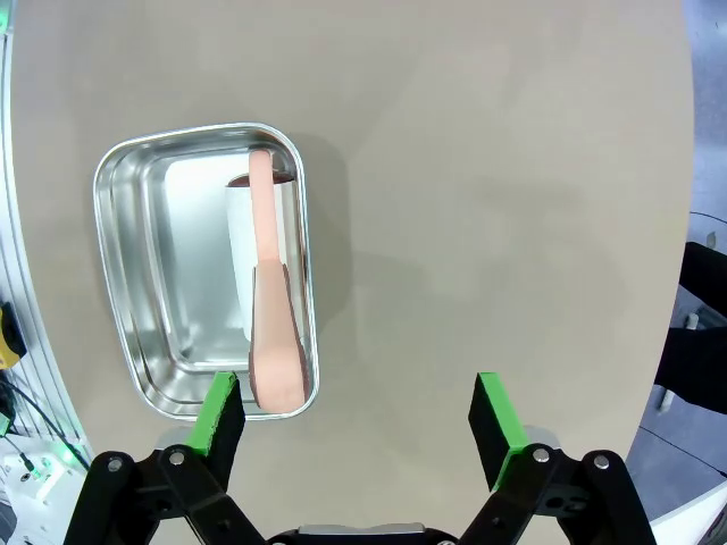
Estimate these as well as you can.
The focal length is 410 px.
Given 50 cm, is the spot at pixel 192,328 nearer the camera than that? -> yes
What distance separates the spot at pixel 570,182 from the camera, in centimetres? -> 28.4 cm
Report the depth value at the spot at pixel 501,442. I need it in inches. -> 4.1 in
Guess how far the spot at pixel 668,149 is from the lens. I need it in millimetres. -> 282 mm
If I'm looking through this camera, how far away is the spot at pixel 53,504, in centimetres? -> 42.1 cm
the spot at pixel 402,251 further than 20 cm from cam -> yes
